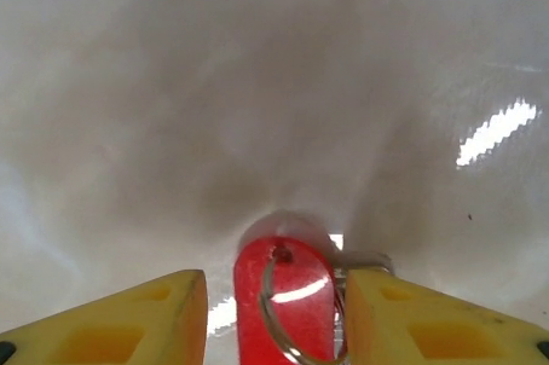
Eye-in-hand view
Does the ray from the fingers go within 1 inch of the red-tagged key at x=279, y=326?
Yep
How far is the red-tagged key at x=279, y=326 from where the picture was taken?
About 4.1 inches
